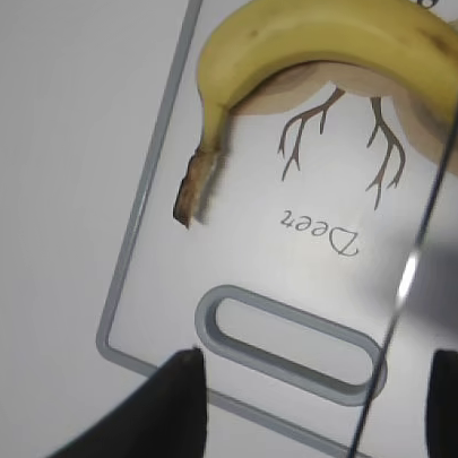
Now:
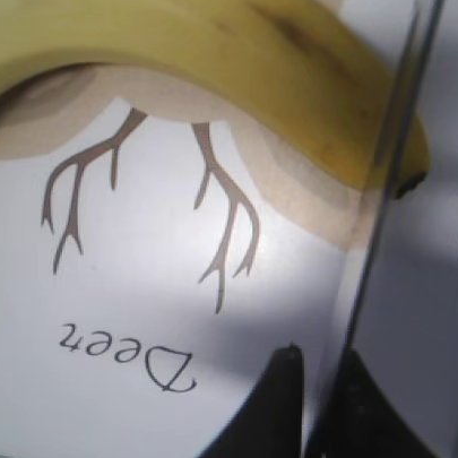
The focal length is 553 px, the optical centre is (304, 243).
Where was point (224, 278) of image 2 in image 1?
[381, 189]
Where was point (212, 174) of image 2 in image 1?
[379, 127]
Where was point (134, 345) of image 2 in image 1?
[323, 226]
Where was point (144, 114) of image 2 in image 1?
[343, 91]
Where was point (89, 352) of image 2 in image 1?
[297, 228]
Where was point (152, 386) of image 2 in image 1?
[332, 251]
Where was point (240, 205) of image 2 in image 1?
[394, 146]
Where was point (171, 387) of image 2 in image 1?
[343, 252]
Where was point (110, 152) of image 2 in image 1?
[321, 112]
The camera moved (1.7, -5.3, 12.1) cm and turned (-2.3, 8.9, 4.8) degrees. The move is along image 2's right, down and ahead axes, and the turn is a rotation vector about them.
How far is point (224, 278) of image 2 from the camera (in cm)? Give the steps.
Same point in image 1: (381, 189)
Lens distortion: small
With the camera's turn undone = (381, 189) rotated by (2.3, -8.9, -4.8) degrees = (289, 164)
Shift in y = 164 - 278 = -114 px
Pixels from centre = 164 - 243 = -79 px
Depth = (focal length * move down - pixels from centre * move ahead) / shift = (553 * (-5.3) - (-79) * 12.1) / (-114) = (-2930.9 - (-955.9)) / (-114) = -1975 / (-114) = 17.3 cm
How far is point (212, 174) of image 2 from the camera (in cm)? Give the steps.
Same point in image 1: (379, 127)
Lens distortion: small
With the camera's turn undone = (379, 127) rotated by (2.3, -8.9, -4.8) degrees = (282, 102)
Shift in y = 102 - 174 = -72 px
Pixels from centre = 102 - 243 = -141 px
Depth = (focal length * move down - pixels from centre * move ahead) / shift = (553 * (-5.3) - (-141) * 12.1) / (-72) = (-2930.9 - (-1706.1)) / (-72) = -1224.8 / (-72) = 17.0 cm
